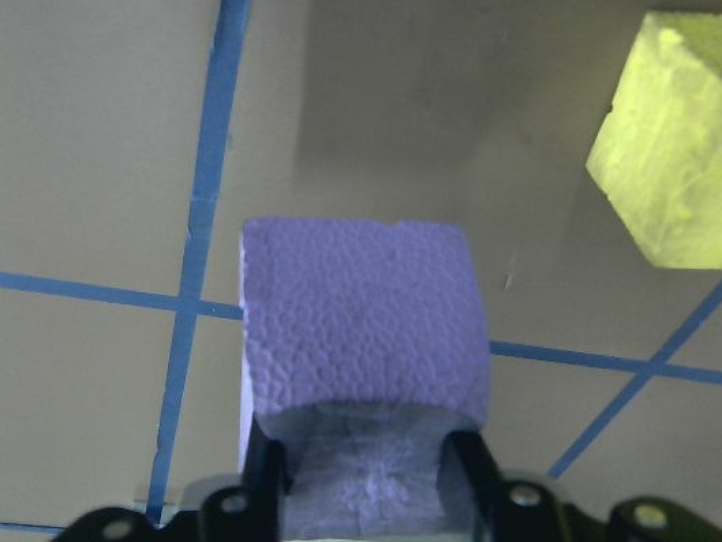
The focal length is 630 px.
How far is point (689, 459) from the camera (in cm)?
38.9
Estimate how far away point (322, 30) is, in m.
0.207
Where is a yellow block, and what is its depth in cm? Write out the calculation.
Position in the image: (665, 160)
Edge pixels: (664, 14), (664, 265)
Size in pixels = 265 - 14 = 251 px
Actual size ≈ 8.0 cm
Depth = focal length · actual size / size in pixels = 630 · 8.0 / 251 = 20.1 cm
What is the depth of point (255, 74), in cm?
21.6
